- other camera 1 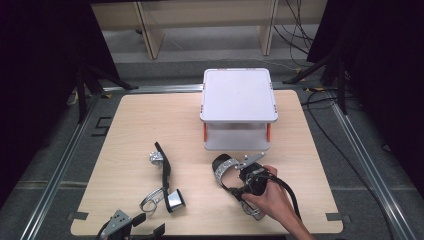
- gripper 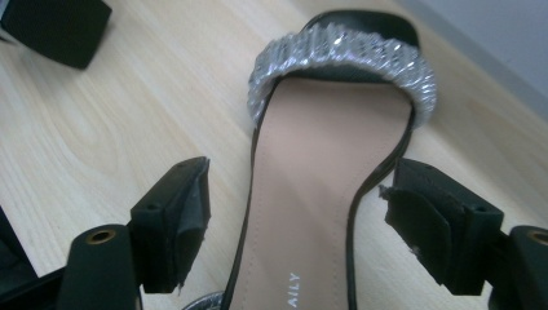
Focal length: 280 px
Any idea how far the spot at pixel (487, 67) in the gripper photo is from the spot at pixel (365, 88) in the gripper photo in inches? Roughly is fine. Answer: The distance is about 3 inches.
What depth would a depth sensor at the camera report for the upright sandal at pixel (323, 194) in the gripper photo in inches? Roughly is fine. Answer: Maybe 6 inches.
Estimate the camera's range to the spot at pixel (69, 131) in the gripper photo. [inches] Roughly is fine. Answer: 7 inches or so.
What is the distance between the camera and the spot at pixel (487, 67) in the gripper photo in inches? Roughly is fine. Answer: Roughly 7 inches from the viewpoint.
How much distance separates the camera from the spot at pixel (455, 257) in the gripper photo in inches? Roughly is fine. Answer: The depth is 3 inches.
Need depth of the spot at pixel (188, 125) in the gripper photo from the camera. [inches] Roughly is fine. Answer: About 7 inches from the camera.
